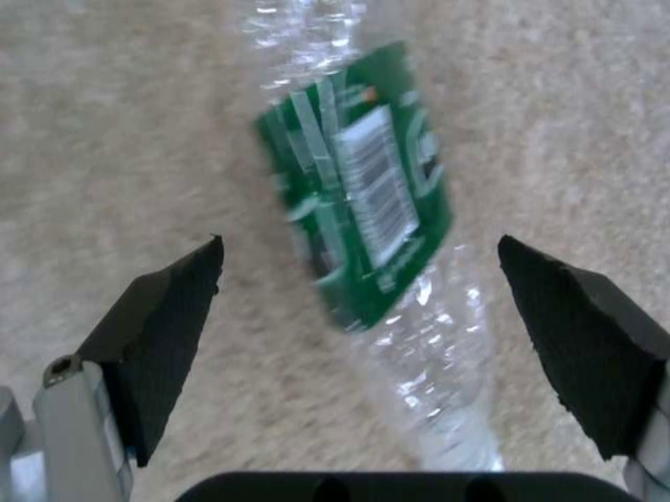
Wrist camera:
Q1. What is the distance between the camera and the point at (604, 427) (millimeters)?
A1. Approx. 80 millimetres.

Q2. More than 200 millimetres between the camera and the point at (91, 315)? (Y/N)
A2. N.

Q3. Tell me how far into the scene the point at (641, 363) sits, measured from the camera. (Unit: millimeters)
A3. Approx. 71 millimetres.

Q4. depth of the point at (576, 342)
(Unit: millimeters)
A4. Approx. 89 millimetres.

